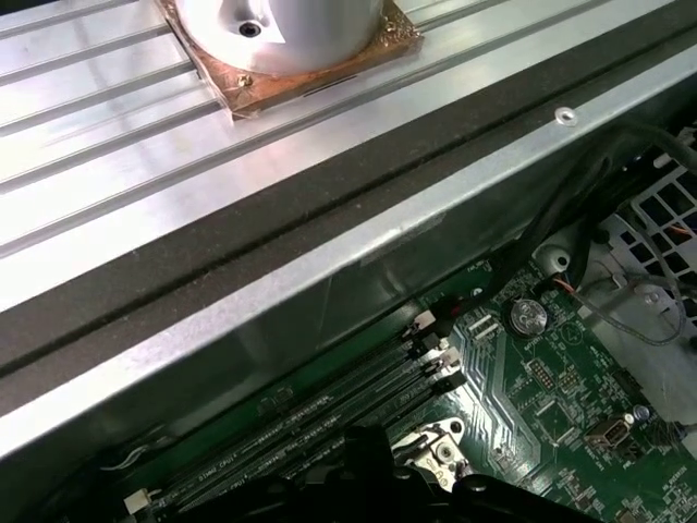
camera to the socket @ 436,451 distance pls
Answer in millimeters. 196mm
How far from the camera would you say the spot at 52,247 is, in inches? 9.4in
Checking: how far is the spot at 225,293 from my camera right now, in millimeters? 67mm
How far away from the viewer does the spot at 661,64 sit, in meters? 0.098m
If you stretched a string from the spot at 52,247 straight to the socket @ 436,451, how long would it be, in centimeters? 23.2cm
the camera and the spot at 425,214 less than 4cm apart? no
